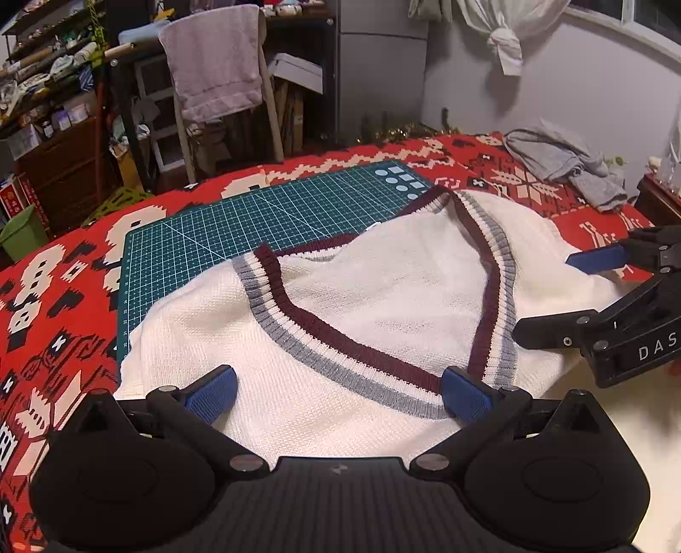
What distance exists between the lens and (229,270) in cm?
17.7

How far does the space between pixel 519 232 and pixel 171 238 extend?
28.9cm

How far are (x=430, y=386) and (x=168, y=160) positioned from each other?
1.806m

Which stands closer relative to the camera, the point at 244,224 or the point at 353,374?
the point at 353,374

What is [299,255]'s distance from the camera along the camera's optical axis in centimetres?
21.8

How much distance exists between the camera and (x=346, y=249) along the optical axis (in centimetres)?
20.8

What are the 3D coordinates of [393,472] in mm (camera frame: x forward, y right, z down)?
(59, 11, 37)

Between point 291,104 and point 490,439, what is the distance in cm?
158.4

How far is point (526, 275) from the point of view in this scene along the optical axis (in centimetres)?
19.5

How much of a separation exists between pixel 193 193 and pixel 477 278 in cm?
28.6

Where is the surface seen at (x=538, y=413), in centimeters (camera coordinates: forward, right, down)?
(8.2, 6.3, 3.7)

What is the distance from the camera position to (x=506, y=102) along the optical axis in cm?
109.6

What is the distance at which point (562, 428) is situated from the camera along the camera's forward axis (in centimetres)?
6.7

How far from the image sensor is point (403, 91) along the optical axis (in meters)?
1.378

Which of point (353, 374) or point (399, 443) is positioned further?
point (353, 374)

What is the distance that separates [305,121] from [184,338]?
161.3cm

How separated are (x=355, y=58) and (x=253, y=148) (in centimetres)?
64.8

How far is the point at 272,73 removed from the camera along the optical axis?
1.105m

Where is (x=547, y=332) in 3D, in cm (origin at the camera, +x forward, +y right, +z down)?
(14.7, 11.4, 1.9)

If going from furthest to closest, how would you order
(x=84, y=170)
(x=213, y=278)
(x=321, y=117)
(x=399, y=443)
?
1. (x=321, y=117)
2. (x=84, y=170)
3. (x=213, y=278)
4. (x=399, y=443)

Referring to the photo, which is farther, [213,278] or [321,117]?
[321,117]

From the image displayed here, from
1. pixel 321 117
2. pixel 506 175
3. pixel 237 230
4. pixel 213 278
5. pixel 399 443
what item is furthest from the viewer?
pixel 321 117

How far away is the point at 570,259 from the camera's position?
0.685ft
